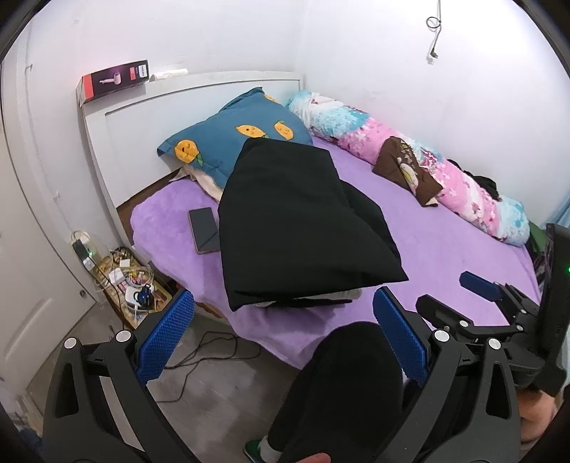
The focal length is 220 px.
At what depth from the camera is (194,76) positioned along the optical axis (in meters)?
0.639

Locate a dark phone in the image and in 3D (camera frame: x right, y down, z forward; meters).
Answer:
(205, 230), at (-0.215, -0.010, 0.590)

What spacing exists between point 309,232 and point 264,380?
667mm

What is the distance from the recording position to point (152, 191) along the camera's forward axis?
0.672 metres

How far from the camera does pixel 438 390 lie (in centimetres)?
4.3

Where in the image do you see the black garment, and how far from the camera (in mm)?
(299, 228), 329 mm

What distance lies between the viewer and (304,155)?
0.469m

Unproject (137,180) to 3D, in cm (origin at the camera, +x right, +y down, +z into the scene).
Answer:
(-47.6, -17.5, 59.9)

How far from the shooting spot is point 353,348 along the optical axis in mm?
318

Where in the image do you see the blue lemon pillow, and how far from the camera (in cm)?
(228, 139), 66.1 cm

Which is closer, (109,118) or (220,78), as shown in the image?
(109,118)

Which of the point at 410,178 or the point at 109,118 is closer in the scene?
the point at 109,118

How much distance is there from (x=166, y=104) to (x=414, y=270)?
3.323ft

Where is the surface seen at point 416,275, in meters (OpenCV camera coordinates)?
(0.436, 0.136, 0.626)

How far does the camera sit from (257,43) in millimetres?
884

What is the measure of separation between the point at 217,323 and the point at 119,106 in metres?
0.862

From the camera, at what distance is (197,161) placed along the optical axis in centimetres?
64.7

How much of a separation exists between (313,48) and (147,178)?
1.502 metres

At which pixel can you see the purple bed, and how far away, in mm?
(445, 249), 754 mm

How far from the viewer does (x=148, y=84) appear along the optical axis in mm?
494

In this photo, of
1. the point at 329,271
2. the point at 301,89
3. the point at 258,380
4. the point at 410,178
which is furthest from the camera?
the point at 301,89
